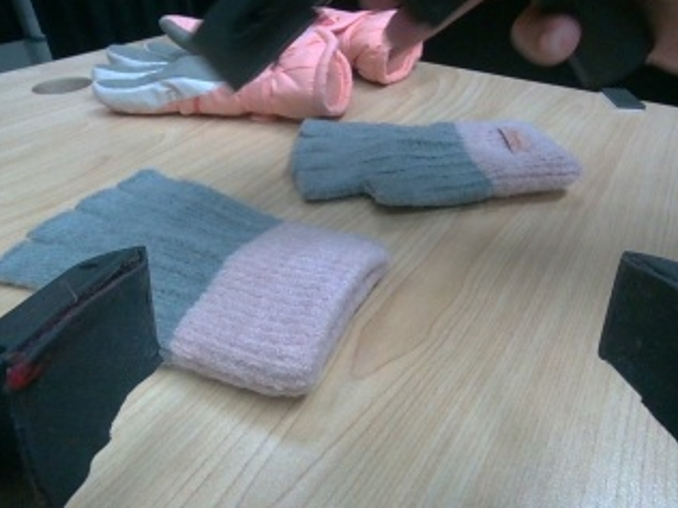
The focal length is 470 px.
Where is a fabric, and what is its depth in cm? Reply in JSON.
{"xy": [447, 163], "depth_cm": 26.4}
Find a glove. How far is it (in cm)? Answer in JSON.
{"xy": [159, 80], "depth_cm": 33.8}
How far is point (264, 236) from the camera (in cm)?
19.6
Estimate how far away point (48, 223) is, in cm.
21.8
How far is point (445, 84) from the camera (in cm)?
41.7
